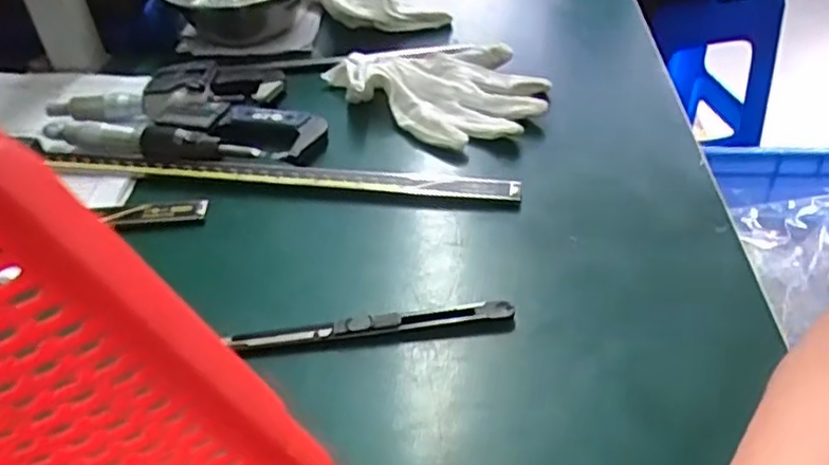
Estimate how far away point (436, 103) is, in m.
0.467
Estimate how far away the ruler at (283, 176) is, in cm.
42.3
